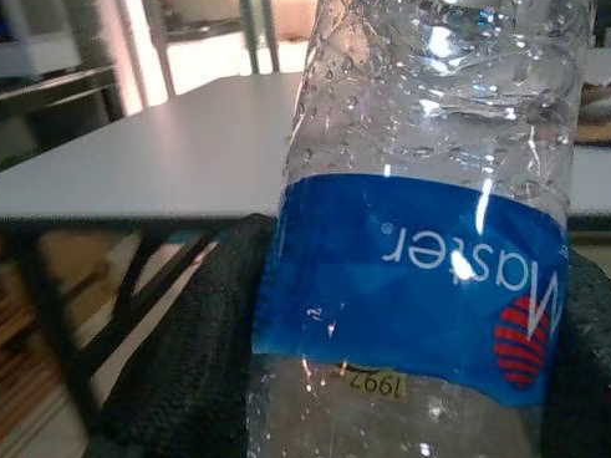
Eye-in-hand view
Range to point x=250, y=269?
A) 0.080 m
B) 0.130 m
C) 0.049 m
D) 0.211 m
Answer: A
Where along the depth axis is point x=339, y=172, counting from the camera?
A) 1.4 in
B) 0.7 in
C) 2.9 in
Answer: C
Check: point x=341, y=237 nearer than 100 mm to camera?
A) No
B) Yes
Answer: B
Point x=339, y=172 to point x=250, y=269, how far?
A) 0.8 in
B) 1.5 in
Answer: A
